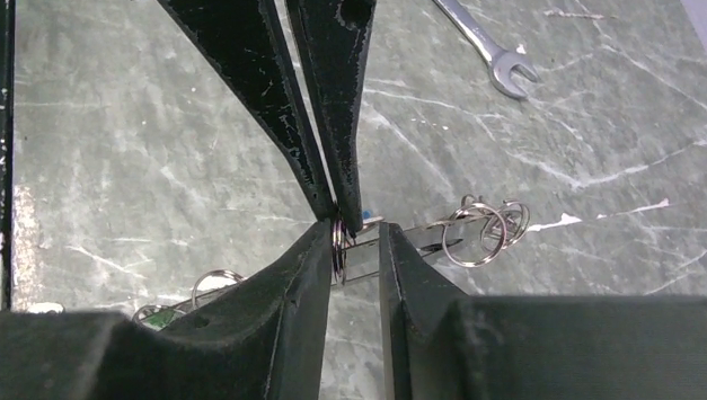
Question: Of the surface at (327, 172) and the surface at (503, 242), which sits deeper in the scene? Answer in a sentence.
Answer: That would be the surface at (503, 242).

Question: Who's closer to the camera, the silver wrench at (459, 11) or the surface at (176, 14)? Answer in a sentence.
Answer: It looks like the surface at (176, 14) is nearer.

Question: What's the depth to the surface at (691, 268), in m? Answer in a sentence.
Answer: I'd estimate 0.447 m.

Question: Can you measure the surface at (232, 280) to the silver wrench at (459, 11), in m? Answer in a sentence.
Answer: The distance is about 0.330 m.

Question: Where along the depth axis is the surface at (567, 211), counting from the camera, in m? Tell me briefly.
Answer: Around 0.431 m.

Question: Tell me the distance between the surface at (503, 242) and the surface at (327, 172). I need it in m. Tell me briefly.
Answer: Best guess: 0.291 m.

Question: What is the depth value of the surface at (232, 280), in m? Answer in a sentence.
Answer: The surface at (232, 280) sits about 0.340 m away.

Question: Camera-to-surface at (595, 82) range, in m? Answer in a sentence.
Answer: The camera is 0.493 m from the surface at (595, 82).

